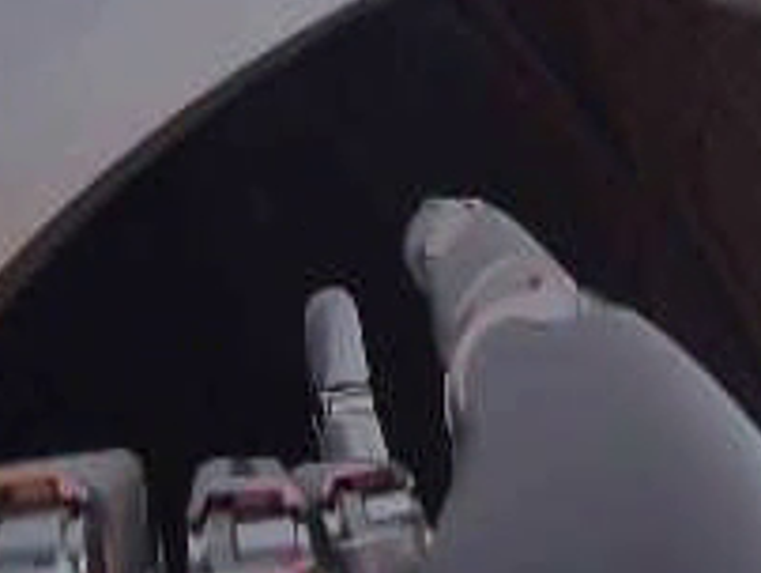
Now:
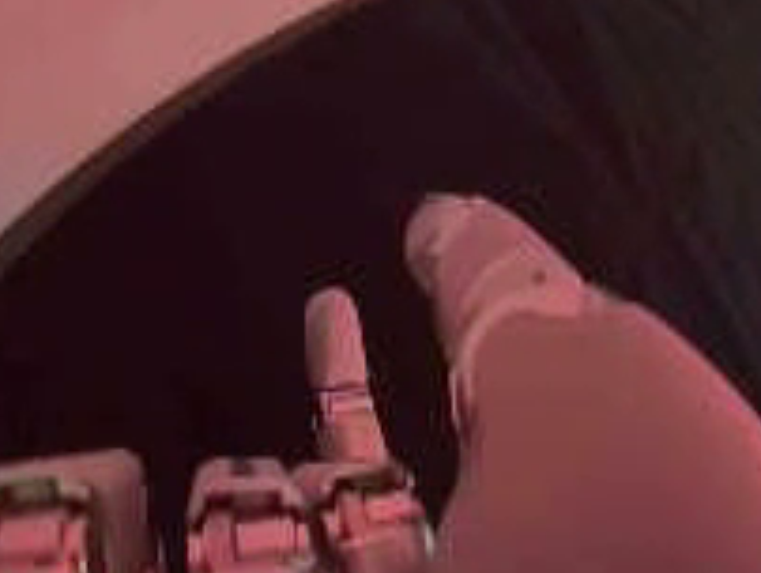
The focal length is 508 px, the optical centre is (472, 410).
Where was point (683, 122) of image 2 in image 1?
[683, 111]
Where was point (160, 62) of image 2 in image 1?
[171, 79]
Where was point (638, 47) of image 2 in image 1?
[636, 39]
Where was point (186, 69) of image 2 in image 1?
[195, 85]
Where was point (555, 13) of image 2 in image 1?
[553, 9]
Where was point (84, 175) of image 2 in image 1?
[105, 184]
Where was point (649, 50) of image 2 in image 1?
[648, 42]
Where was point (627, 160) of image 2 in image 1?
[627, 151]
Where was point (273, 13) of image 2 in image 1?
[272, 29]
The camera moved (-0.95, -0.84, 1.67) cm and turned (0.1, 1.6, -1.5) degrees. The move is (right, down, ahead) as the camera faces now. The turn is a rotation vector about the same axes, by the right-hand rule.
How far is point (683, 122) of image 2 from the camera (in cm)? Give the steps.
Match in image 1: (683, 111)
Lens distortion: too large to triangulate
Depth ≈ 101.8 cm
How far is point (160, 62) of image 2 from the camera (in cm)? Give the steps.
Match in image 1: (171, 79)
Lens distortion: too large to triangulate
Depth ≈ 15.3 cm
